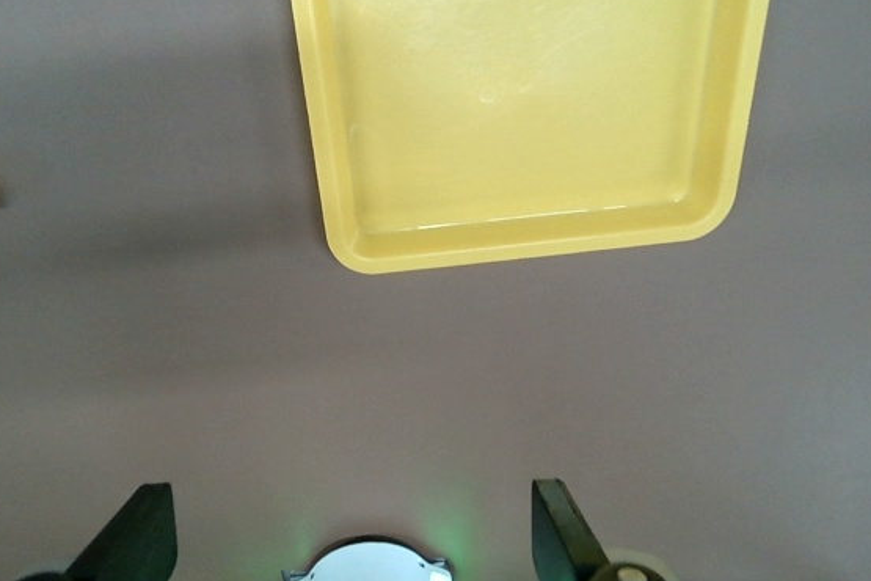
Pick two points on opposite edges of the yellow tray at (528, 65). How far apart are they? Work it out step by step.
Actual size ≈ 33.1 cm
Edge pixels: (307, 94), (758, 49)
Size in pixels = √((758 - 307)² + (94 - 49)²) = 453 px
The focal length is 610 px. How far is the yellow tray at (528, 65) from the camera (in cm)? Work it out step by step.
Depth = focal length × actual size / size in pixels = 610 × 33.1 / 453 = 44.6 cm
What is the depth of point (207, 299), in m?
0.531
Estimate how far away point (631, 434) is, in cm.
62.6
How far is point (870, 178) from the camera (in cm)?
51.0
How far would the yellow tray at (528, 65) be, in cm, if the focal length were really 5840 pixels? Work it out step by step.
Depth = focal length × actual size / size in pixels = 5840 × 33.1 / 453 = 426.7 cm
